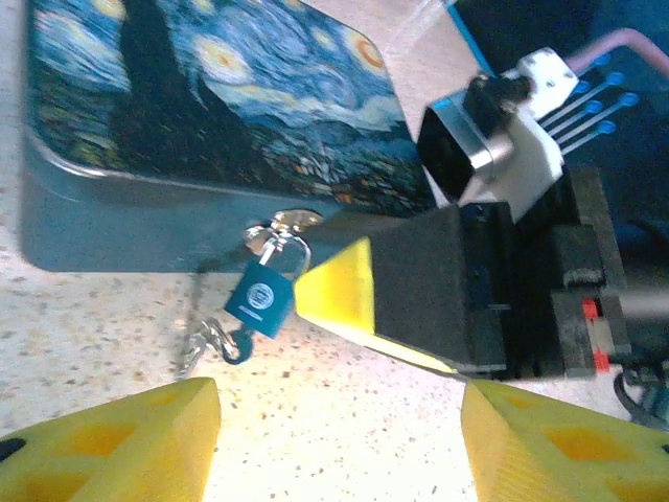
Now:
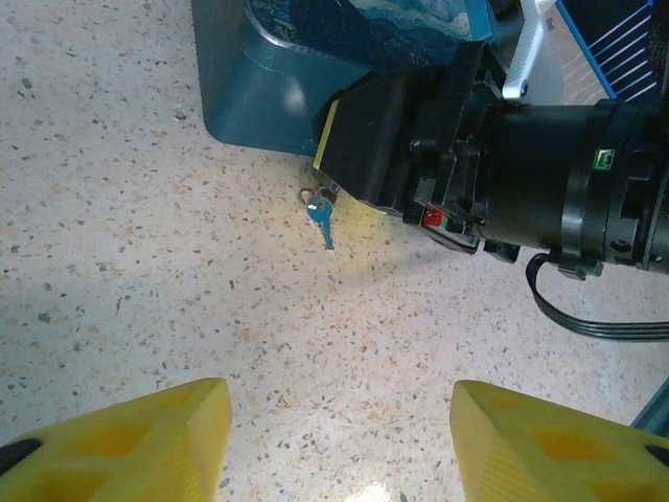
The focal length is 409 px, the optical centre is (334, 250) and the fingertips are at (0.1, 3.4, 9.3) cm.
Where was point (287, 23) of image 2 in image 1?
[103, 139]
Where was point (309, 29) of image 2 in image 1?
[141, 144]
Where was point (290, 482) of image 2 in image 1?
out of view
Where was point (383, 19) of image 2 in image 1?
[265, 115]
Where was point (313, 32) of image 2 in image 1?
[146, 149]
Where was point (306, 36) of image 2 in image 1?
[134, 155]
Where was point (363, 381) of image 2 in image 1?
out of view
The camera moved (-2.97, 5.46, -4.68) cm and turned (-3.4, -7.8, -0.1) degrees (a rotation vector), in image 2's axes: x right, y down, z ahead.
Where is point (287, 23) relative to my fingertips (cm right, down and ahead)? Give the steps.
Match in image 1: (103, 139)
Lens distortion: small
Without the rotation = (103, 139) rotated by (3.4, 7.8, 0.1) degrees = (169, 120)
Disparity in x = 169 - 287 = -118 px
Pixels from centre = 169 - 334 = -165 px
Depth = (focal length * move right - pixels from centre * move ahead) / disparity = (409 * (-2.97) - (-165) * (-4.68)) / (-118) = (-1214.73 - 772.2) / (-118) = -1986.93 / (-118) = 16.8 cm
Right of the camera = (x - centre x) * depth / focal length = (287 - 334) * 16.8 / 409 = -1.9 cm
Down from the camera = (y - centre y) * depth / focal length = (23 - 250) * 16.8 / 409 = -9.3 cm
Offset = (right, down, depth) - fingertips = (-1.9, -9.3, 16.8) - (0.1, 3.4, 9.3) = (-2.0, -12.7, 7.5) cm
Is that point where the fingertips would close? no
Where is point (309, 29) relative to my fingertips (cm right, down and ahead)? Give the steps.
Match in image 1: (141, 144)
Lens distortion: small
Without the rotation = (141, 144) rotated by (3.4, 7.8, 0.1) degrees = (203, 124)
Disparity in x = 203 - 309 = -106 px
Pixels from centre = 203 - 334 = -131 px
Depth = (focal length * move right - pixels from centre * move ahead) / disparity = (409 * (-2.97) - (-131) * (-4.68)) / (-106) = (-1214.73 - 613.08) / (-106) = -1827.81 / (-106) = 17.2 cm
Right of the camera = (x - centre x) * depth / focal length = (309 - 334) * 17.2 / 409 = -1.1 cm
Down from the camera = (y - centre y) * depth / focal length = (29 - 250) * 17.2 / 409 = -9.3 cm
Offset = (right, down, depth) - fingertips = (-1.1, -9.3, 17.2) - (0.1, 3.4, 9.3) = (-1.2, -12.7, 7.9) cm
Is that point where the fingertips would close? no
